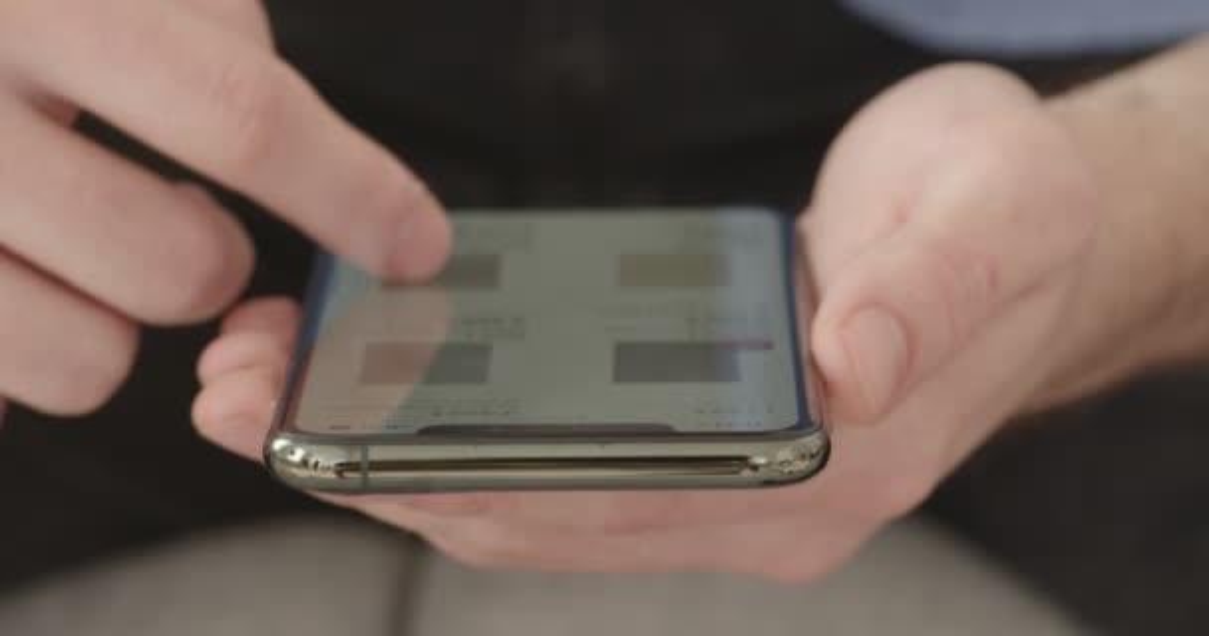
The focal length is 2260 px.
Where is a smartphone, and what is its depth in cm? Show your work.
Location: (563, 360)
Edges: (285, 392), (806, 332)
Size in pixels = sqrt((806 - 285)^2 + (392 - 332)^2) = 524 px
Actual size ≈ 7.3 cm
Distance from the camera = focal length * actual size / size in pixels = 2260 * 7.3 / 524 = 31.5 cm
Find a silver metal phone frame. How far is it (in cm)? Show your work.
Location: (563, 452)
Edges: (281, 479), (826, 424)
Size in pixels = sqrt((826 - 281)^2 + (479 - 424)^2) = 548 px
Actual size ≈ 7.0 cm
Distance from the camera = focal length * actual size / size in pixels = 2260 * 7.0 / 548 = 28.9 cm
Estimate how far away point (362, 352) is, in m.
0.321
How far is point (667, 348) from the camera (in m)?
0.317
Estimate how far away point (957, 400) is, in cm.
32.4
